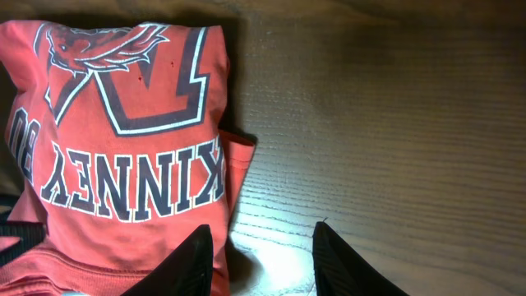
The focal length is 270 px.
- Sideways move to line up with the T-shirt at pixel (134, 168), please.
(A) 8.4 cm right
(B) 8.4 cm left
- (B)
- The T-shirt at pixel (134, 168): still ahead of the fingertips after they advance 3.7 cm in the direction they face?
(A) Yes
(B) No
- (A)
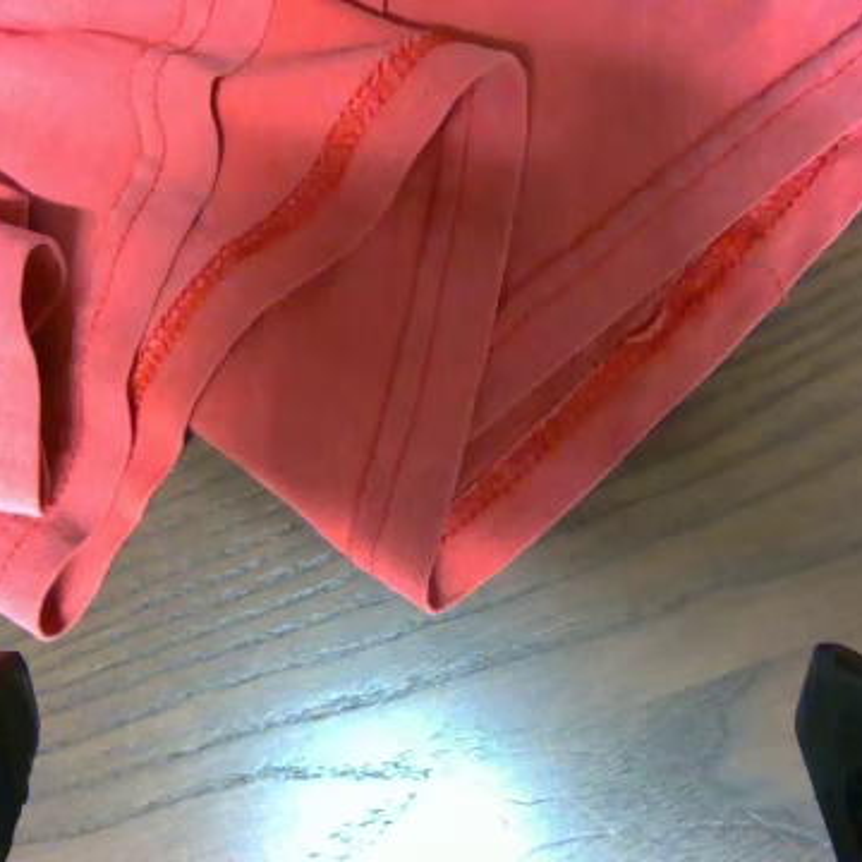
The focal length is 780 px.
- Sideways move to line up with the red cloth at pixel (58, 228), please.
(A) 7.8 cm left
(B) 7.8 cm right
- (A)
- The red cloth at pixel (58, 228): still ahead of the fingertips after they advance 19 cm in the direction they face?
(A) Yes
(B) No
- (B)
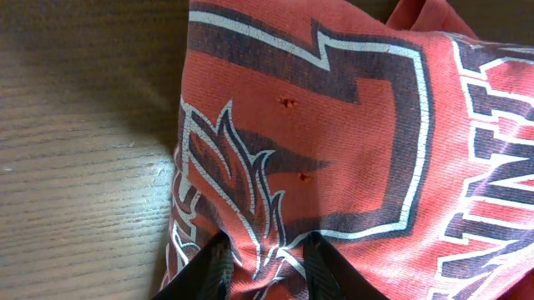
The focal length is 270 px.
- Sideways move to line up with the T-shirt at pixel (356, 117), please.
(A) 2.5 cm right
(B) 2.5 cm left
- (A)
